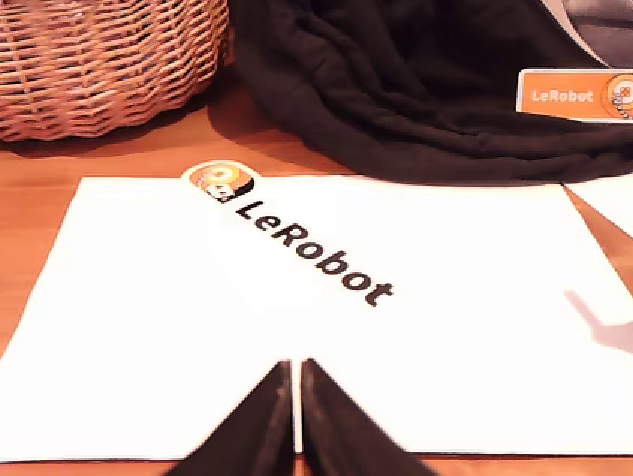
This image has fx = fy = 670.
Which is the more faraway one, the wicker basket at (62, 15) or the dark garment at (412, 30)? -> dark garment
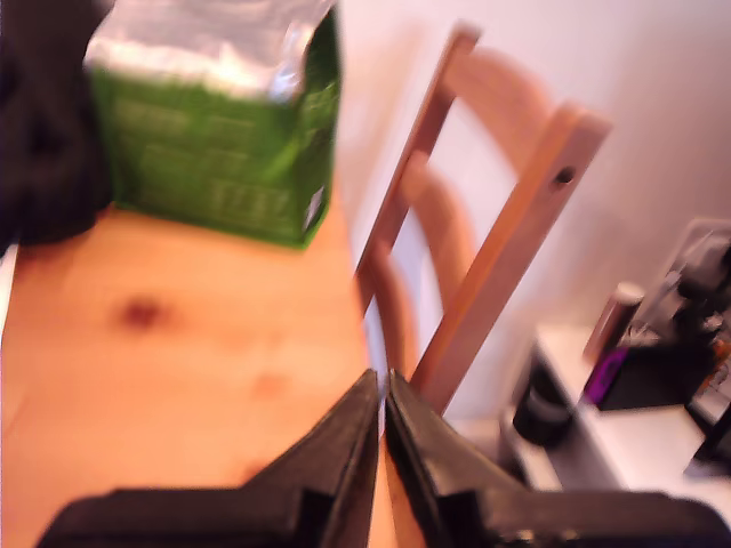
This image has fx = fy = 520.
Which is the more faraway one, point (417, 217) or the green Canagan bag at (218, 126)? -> point (417, 217)
